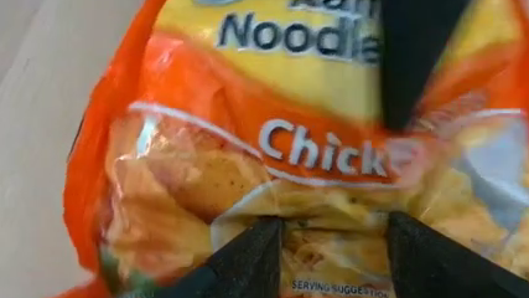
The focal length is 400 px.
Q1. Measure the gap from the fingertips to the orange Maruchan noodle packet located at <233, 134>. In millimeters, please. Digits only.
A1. 37

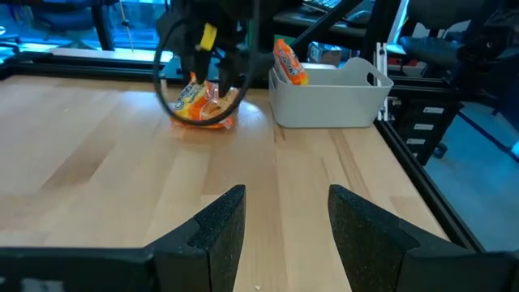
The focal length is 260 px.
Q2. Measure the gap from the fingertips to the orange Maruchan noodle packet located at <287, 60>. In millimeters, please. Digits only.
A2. 351

